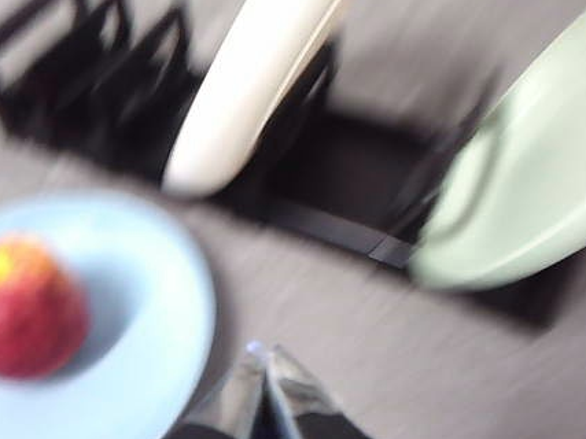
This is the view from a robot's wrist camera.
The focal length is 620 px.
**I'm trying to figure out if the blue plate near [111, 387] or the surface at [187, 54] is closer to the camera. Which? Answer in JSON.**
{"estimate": "blue plate near [111, 387]"}

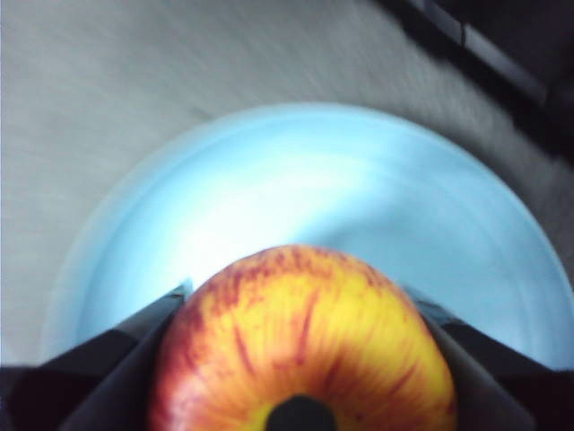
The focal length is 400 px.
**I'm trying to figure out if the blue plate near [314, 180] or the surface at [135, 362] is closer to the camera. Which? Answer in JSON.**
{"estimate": "surface at [135, 362]"}

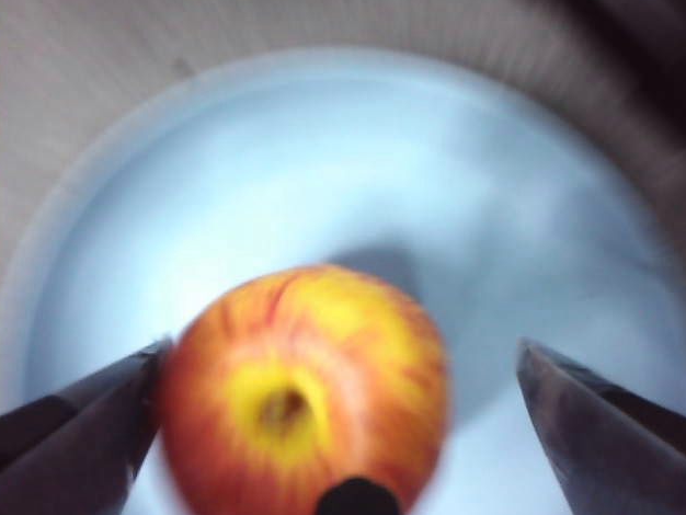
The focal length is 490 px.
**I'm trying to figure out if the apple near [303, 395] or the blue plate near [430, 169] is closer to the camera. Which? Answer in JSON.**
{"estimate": "apple"}

